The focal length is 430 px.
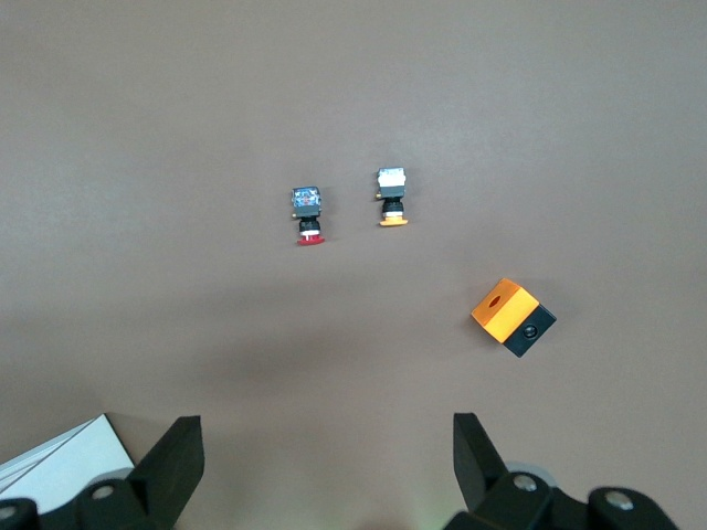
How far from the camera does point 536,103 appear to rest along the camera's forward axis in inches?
22.73

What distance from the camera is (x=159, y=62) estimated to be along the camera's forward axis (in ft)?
1.925

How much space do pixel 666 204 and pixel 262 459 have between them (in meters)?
0.706

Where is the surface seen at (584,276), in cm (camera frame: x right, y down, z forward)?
(32.9, 1.4, 61.1)

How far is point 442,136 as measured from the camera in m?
0.588

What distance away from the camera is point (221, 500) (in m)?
0.686

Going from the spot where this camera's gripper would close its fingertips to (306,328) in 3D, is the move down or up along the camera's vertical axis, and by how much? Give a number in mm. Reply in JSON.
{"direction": "down", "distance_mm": 32}

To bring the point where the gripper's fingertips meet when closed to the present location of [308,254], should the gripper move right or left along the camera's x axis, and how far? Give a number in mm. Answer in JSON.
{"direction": "left", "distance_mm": 58}

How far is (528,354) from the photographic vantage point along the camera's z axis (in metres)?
0.632

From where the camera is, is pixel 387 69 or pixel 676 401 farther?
pixel 676 401

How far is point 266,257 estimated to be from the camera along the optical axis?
0.623m

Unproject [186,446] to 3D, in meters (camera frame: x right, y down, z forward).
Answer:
(-0.055, 0.058, 0.137)

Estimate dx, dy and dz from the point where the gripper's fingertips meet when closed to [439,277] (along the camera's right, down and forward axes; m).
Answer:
(0.130, -0.044, 0.455)

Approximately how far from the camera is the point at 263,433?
665mm

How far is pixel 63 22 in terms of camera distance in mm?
582

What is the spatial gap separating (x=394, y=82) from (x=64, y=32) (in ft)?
1.510

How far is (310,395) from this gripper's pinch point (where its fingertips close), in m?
0.512

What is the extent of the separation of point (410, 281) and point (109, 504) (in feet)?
1.775

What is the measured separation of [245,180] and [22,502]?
1.786 feet

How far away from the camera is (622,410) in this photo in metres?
0.639

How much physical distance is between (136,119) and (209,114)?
0.106 m

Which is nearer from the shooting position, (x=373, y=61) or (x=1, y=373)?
(x=373, y=61)

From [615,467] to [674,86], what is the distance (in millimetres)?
560

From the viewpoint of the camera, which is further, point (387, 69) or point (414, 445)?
point (414, 445)

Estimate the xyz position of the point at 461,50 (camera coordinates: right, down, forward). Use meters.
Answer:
(0.141, -0.291, 0.570)
